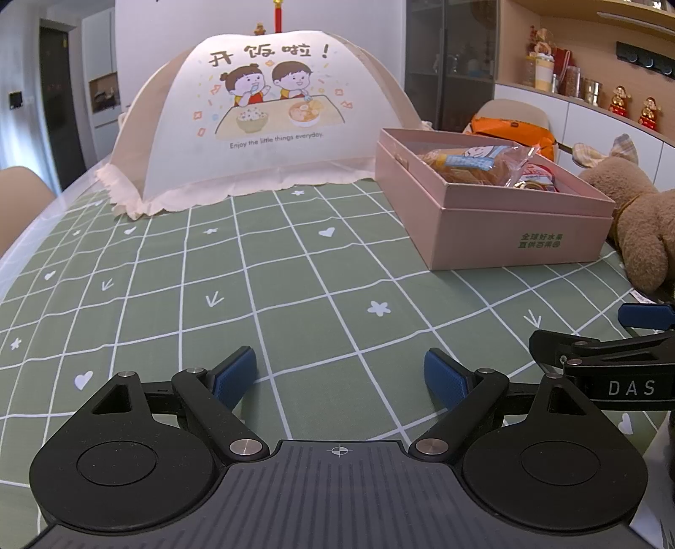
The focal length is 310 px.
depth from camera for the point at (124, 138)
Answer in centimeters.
52.3 centimeters.
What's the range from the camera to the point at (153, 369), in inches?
6.0 inches.
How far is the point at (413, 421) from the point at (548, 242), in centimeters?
19.0 centimeters.
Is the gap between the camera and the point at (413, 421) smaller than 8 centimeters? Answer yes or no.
No.
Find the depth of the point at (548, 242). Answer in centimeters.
21.9 centimeters.
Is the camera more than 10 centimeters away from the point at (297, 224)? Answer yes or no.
Yes.
